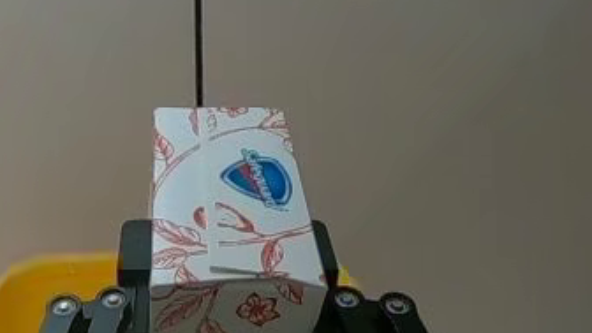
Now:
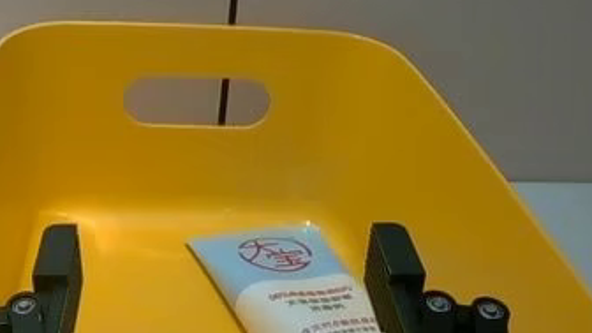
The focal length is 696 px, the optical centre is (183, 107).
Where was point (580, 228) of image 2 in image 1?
out of view
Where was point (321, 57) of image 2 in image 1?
hidden
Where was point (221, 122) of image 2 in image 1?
hidden
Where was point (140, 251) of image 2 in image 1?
out of view
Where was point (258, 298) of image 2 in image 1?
out of view
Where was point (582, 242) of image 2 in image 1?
out of view
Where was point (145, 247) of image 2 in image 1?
out of view
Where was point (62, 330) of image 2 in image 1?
on the gripper
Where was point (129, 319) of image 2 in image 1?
out of view
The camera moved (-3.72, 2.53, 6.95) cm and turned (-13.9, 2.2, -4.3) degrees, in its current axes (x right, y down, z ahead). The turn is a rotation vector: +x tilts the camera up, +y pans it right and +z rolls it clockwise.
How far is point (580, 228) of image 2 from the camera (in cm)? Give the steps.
Same point in image 1: out of view, so can't triangulate
Depth: about 42.7 cm
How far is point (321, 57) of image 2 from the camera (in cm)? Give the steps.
Same point in image 1: hidden, so can't triangulate
Depth: about 37.0 cm
